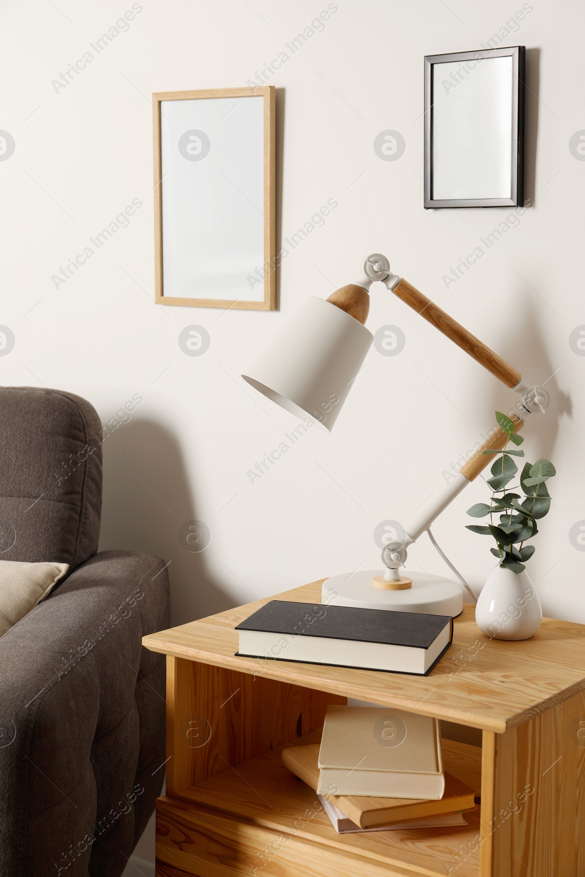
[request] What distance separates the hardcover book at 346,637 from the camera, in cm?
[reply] 136.5cm
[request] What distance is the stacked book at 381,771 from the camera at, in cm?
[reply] 137.5cm
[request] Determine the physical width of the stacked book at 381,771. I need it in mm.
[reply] 134mm
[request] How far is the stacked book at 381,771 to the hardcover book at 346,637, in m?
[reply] 0.149m
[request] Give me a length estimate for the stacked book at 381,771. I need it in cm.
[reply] 21.2cm
